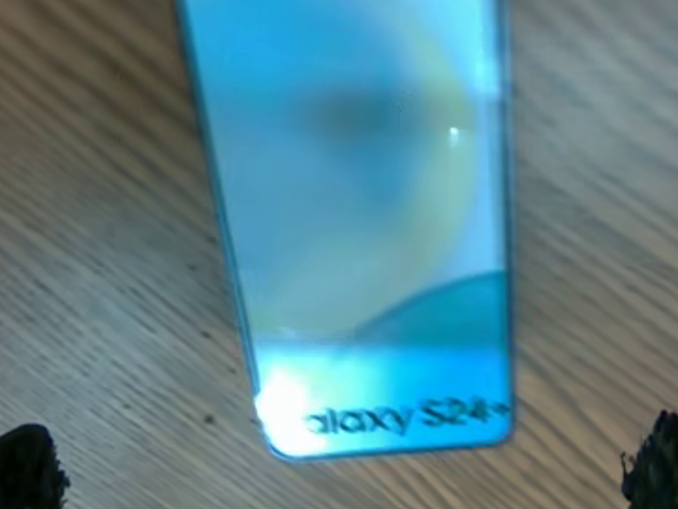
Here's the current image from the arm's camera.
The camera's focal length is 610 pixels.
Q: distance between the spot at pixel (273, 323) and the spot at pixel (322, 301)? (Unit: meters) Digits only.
0.016
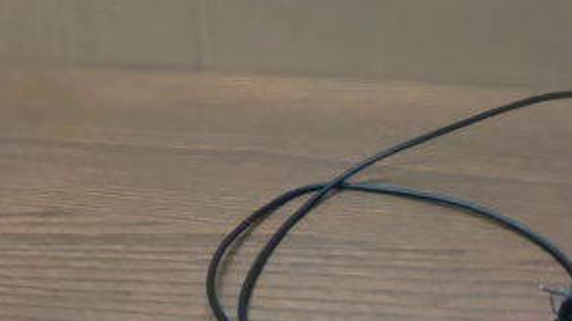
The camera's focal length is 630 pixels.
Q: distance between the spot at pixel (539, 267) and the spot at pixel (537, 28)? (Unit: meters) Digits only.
0.280
